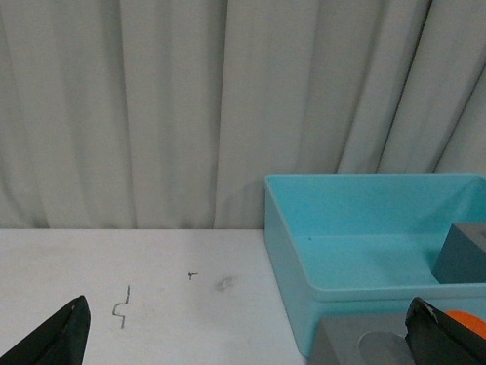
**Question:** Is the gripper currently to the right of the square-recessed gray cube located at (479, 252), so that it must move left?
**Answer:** No.

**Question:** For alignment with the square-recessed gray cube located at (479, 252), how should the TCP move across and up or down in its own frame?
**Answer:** Right 296 millimeters / down 176 millimeters.

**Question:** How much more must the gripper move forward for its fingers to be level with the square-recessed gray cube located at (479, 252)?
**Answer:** 274 millimeters.

